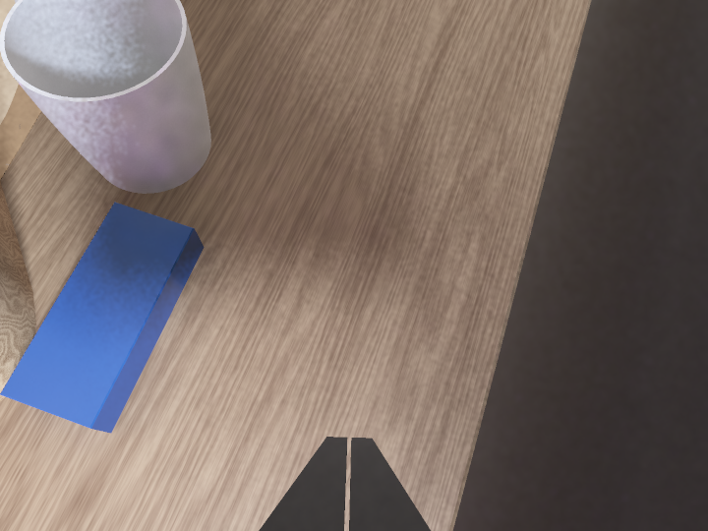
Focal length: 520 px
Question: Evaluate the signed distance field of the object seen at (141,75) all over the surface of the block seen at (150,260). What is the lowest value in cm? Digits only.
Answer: 1.5

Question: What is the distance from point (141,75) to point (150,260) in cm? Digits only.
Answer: 10.9

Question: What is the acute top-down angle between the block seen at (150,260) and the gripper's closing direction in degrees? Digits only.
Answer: 73

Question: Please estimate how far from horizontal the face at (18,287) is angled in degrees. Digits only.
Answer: 90

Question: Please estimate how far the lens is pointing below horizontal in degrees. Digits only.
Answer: 67

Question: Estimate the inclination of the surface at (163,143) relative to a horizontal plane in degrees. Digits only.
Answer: 86

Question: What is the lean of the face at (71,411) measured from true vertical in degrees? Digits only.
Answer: 90

